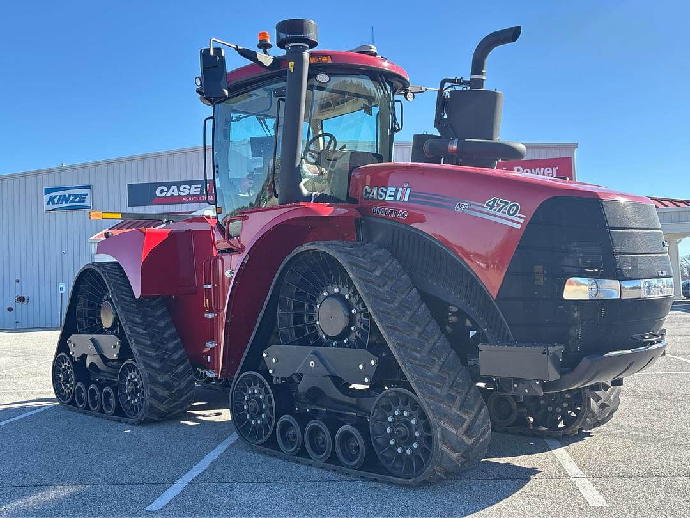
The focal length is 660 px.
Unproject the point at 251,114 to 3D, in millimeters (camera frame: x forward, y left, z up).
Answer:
(5680, 811, 1254)

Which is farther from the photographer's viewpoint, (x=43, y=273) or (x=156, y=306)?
(x=43, y=273)

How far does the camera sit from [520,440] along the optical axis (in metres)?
5.26

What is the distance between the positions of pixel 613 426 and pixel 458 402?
2.54 m

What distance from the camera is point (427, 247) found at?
4328 millimetres

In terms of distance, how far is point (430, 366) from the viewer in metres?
3.91

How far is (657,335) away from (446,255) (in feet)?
4.97

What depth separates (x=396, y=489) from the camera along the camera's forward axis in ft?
13.2

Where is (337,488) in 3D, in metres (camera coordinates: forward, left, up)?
(4.09, 0.05, -1.43)

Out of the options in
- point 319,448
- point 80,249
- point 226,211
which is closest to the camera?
point 319,448

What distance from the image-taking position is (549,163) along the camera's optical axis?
24.4m

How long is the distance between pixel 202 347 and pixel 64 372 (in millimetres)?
1995

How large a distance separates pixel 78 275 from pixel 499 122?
4.79 meters

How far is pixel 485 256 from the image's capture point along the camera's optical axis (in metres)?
3.94

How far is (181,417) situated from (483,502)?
144 inches

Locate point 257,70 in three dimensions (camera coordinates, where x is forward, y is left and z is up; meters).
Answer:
(5.44, 0.73, 1.57)

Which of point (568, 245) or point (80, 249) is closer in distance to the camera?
point (568, 245)

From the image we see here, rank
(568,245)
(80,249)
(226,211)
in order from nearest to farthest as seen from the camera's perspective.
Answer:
1. (568,245)
2. (226,211)
3. (80,249)

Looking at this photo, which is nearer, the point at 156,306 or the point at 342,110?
the point at 342,110

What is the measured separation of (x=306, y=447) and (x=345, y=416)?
0.37 metres

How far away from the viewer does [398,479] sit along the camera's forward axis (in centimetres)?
397

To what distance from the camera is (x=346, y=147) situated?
17.4 feet

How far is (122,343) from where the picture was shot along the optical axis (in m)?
6.53
